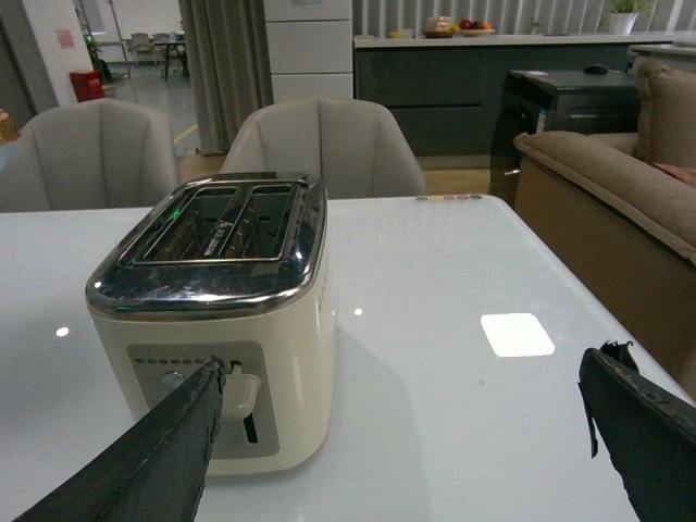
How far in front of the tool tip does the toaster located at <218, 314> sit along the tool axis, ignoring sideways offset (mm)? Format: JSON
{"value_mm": 130}
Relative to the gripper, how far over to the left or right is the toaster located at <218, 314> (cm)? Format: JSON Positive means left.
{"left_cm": 8.6}
